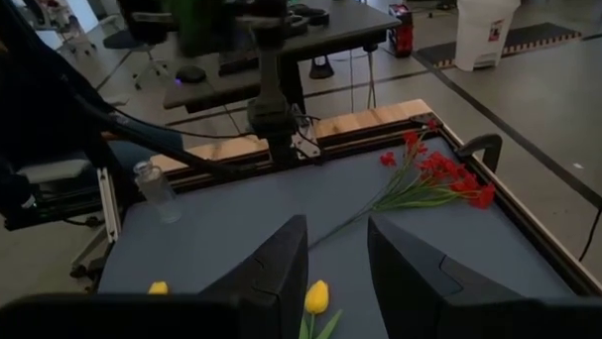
the spot at <539, 60> or the spot at <548, 253> nearer camera: The spot at <548, 253>.
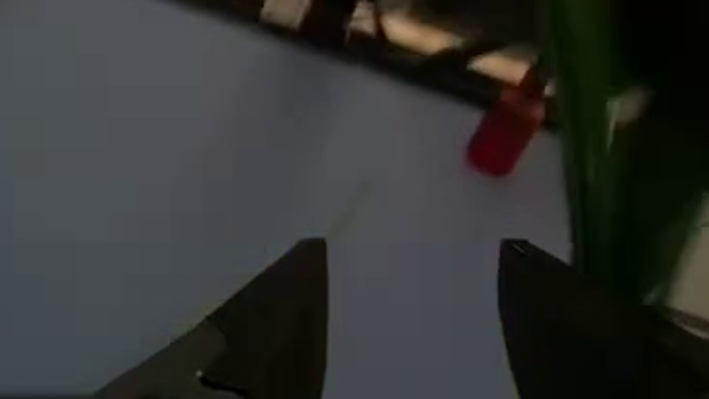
the spot at <428, 69> or the spot at <311, 139> nearer camera: The spot at <311, 139>.
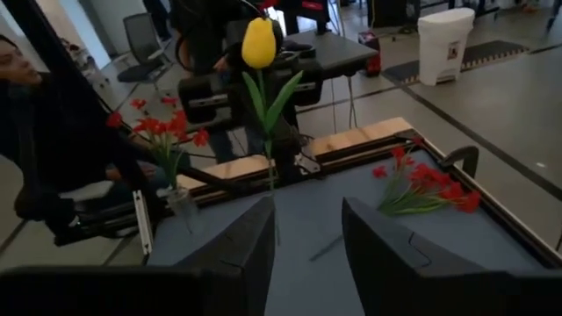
the spot at <307, 235> or the spot at <291, 50> nearer camera: The spot at <307, 235>.
